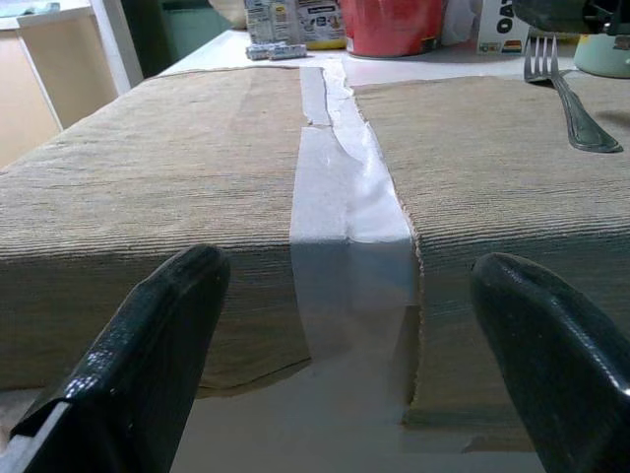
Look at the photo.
Q1. Depth order question: does the surface at column 182, row 376 come after the surface at column 577, row 187 going away from the camera? Write 1 for yes and 0 for no.
A1. 0

Q2. quick q: the surface at column 341, row 326 farther from cam than the surface at column 138, row 102? Write 1 for yes and 0 for no.
A2. 0

Q3. Camera distance of the surface at column 18, row 165 (centimeters)?
A3. The surface at column 18, row 165 sits 22.8 cm from the camera.

Q4. depth of the surface at column 369, row 271
Report lengths in centimeters.
A4. The picture puts the surface at column 369, row 271 at a depth of 15.6 cm.

Q5. camera to the surface at column 94, row 309 distance pls
Report lengths in centimeters.
A5. The camera sees the surface at column 94, row 309 at a depth of 16.7 cm.

Q6. Distance, the surface at column 182, row 376 to the surface at column 18, row 165 (centimeters)?
A6. The vector from the surface at column 182, row 376 to the surface at column 18, row 165 has a length of 22.2 cm.

Q7. how far apart the surface at column 138, row 102 and the surface at column 369, row 271
Report lengths in centimeters.
A7. The vector from the surface at column 138, row 102 to the surface at column 369, row 271 has a length of 27.2 cm.

